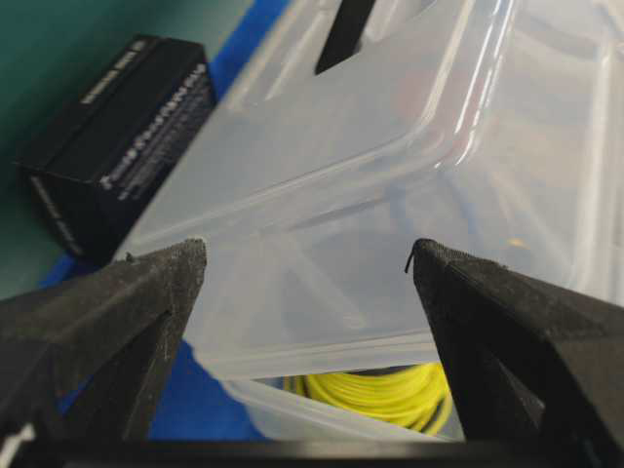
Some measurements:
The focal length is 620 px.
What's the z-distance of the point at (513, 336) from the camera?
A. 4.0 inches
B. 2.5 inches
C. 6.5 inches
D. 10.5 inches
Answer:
A. 4.0 inches
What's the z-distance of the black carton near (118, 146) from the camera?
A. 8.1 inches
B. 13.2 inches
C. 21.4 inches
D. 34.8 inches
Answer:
B. 13.2 inches
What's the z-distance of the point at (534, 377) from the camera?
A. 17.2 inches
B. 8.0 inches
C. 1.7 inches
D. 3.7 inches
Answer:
D. 3.7 inches
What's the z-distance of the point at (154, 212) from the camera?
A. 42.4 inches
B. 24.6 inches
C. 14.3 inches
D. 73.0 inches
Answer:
C. 14.3 inches
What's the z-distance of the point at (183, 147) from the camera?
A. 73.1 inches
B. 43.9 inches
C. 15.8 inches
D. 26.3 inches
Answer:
C. 15.8 inches
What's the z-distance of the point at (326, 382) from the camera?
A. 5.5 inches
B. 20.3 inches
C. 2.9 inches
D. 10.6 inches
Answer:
D. 10.6 inches
